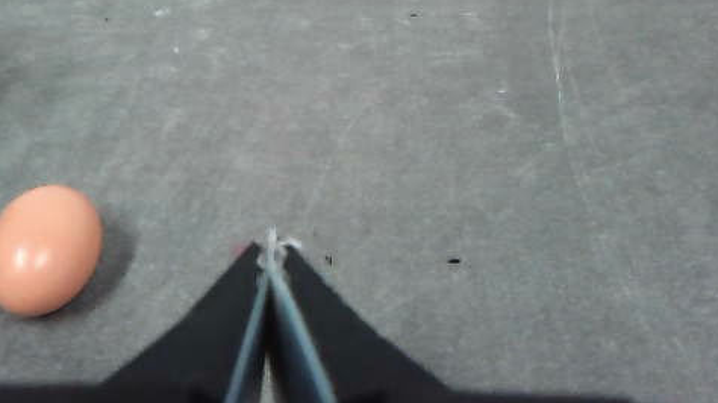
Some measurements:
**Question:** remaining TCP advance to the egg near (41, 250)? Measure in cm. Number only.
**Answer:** 10.9

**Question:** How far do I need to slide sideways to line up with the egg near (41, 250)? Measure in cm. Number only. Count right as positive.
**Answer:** -8.9

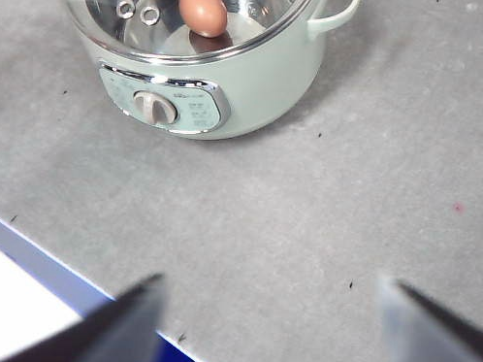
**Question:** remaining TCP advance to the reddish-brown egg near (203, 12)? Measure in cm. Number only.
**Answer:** 34.8

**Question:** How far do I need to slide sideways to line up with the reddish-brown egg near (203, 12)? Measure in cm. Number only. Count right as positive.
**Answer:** -7.5

